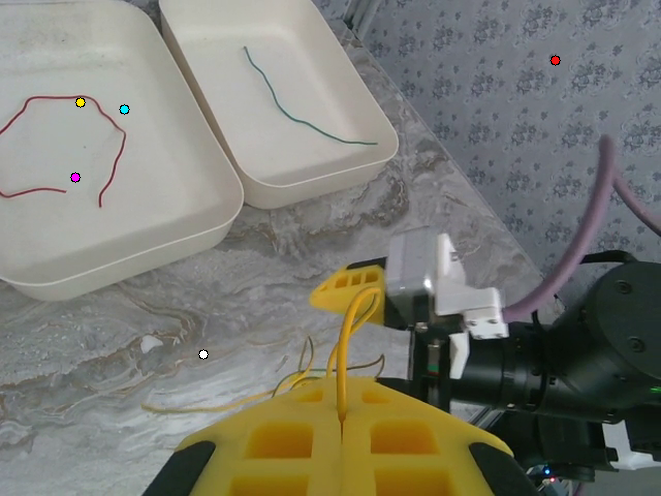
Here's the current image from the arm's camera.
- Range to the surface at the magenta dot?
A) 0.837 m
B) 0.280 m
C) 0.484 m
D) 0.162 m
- C)
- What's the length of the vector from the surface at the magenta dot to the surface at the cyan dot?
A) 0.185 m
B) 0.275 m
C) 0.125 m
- C)
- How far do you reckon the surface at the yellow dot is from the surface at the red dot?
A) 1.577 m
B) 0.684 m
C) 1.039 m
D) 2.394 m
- B)
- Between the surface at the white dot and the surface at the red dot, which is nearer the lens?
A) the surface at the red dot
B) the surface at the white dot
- B)
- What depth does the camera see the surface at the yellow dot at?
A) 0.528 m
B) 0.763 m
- A)
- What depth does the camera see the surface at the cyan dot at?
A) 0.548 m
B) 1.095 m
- A)
